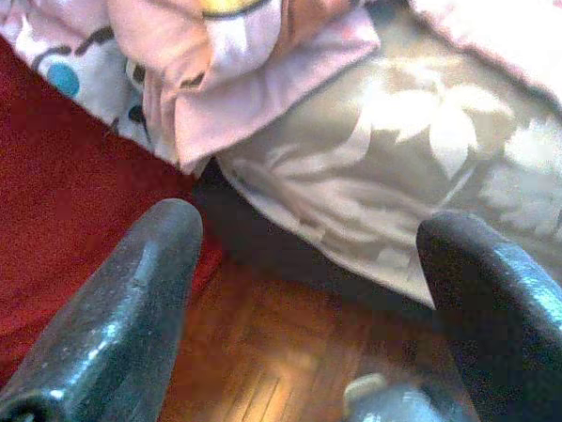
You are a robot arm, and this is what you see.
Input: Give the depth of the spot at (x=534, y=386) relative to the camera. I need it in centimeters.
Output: 6.1
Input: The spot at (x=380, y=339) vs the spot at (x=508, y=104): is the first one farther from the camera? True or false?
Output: True
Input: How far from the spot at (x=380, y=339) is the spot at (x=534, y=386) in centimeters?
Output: 54.6
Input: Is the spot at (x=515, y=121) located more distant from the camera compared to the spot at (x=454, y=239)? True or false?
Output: True
